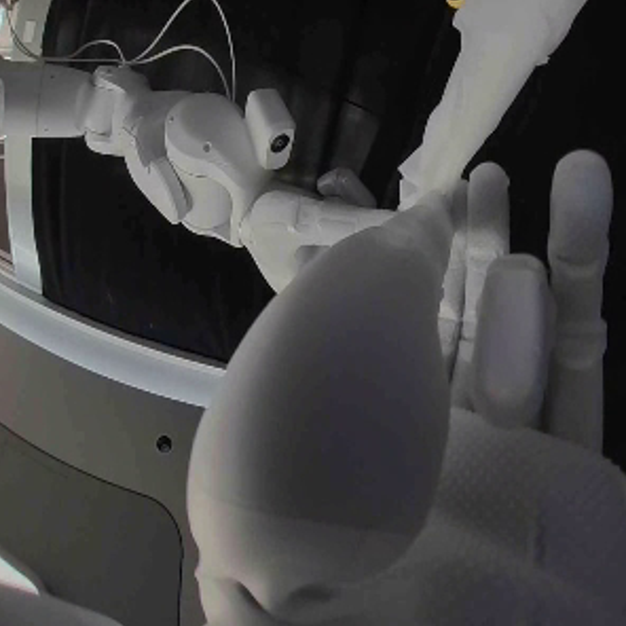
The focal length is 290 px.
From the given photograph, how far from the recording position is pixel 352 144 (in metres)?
1.075

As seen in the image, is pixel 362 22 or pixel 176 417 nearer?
pixel 362 22

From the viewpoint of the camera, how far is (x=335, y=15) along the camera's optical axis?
2.666 ft

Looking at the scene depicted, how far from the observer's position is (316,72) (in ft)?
3.039

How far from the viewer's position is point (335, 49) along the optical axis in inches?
34.64

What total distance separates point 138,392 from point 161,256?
533mm

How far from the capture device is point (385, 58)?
0.889m

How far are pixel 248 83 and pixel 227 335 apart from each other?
952 mm

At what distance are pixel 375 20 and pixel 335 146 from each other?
1.420ft

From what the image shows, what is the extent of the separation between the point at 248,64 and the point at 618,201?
116.6 centimetres

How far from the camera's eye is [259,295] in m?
1.388

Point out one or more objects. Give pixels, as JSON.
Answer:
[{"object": "mask", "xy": [519, 32]}]

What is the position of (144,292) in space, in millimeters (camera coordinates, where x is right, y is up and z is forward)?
(-836, 56, 1334)

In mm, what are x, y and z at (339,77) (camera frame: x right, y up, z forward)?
(69, 704, 934)

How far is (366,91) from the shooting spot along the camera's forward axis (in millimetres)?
962

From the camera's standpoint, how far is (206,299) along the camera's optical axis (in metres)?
1.378
